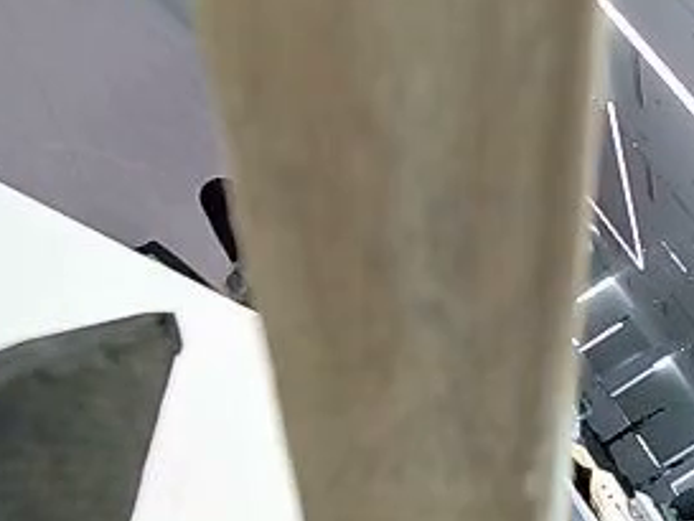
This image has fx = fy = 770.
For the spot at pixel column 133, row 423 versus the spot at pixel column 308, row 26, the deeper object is the spot at pixel column 133, row 423.
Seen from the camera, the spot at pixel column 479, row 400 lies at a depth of 7.4 cm.
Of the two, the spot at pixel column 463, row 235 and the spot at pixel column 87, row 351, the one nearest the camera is the spot at pixel column 463, row 235.
